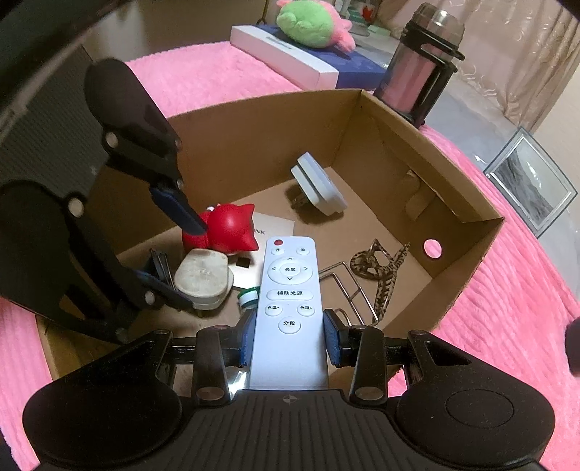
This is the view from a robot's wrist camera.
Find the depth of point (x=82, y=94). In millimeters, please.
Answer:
83 mm
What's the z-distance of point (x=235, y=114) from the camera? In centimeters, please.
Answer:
20.2 cm
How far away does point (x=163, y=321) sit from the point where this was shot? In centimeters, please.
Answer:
21.2 cm
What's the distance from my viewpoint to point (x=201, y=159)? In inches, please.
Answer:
8.7 in
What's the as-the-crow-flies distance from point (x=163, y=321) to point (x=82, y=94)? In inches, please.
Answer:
7.4 in
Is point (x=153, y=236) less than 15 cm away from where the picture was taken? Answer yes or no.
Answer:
no
